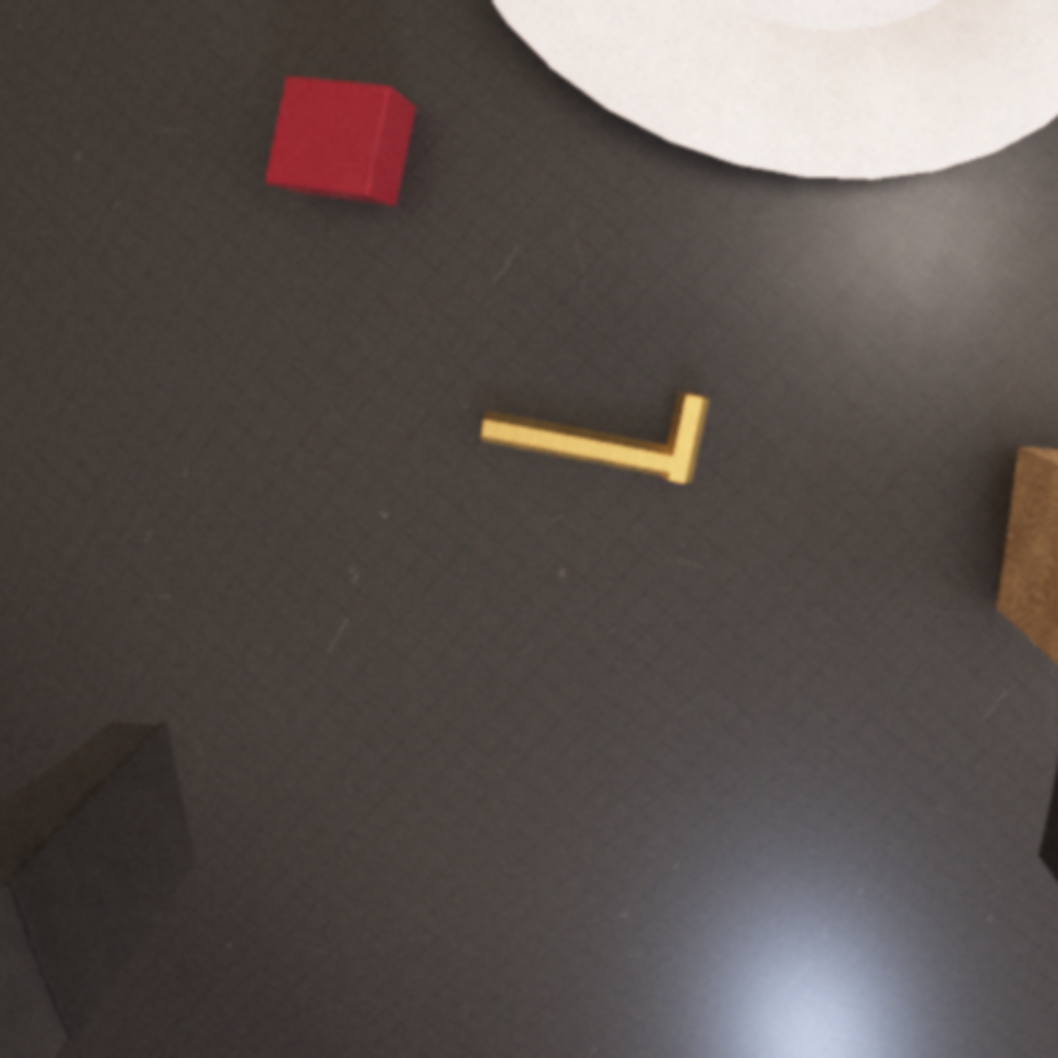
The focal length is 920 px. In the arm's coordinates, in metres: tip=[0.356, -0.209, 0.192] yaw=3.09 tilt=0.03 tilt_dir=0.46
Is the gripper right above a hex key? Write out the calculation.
Hex key: pixel (609, 446)
Where the gripper would land: (630, 461)
Gap right in the picture ~ -0.006 m
Gap up in the picture ~ 0.005 m
Picture right, in the arm's axes = (cos(yaw), sin(yaw)) = (cos(3.09), sin(3.09)) = (-0.999, 0.052)
Picture up, in the arm's axes = (-sin(yaw), cos(yaw)) = (-0.052, -0.999)
Move = gap right * picture right + gap up * picture up = -0.006 * (-0.999, 0.052) + 0.005 * (-0.052, -0.999) = (0.006, -0.005) m
New position = tip + move = (0.356, -0.209) + (0.006, -0.005) = (0.362, -0.214) m
Length of the move = sqrt(0.006**2 + (-0.005)**2) = 0.008 m
Lined up (within 0.02 m)? 0.008 < 0.02, so yes
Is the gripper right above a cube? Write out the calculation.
Cube: pixel (340, 139)
Where the gripper would land: (630, 461)
Gap right in the picture ~ -0.079 m
Gap up in the picture ~ 0.096 m
Picture right, in the arm's axes = (cos(yaw), sin(yaw)) = (cos(3.09), sin(3.09)) = (-0.999, 0.052)
Picture up, in the arm's axes = (-sin(yaw), cos(yaw)) = (-0.052, -0.999)
Move = gap right * picture right + gap up * picture up = -0.079 * (-0.999, 0.052) + 0.096 * (-0.052, -0.999) = (0.074, -0.100) m
New position = tip + move = (0.356, -0.209) + (0.074, -0.100) = (0.430, -0.309) m
Length of the move = sqrt(0.074**2 + (-0.100)**2) = 0.124 m
Lined up (within 0.02 m)? 0.124 >= 0.02, so no
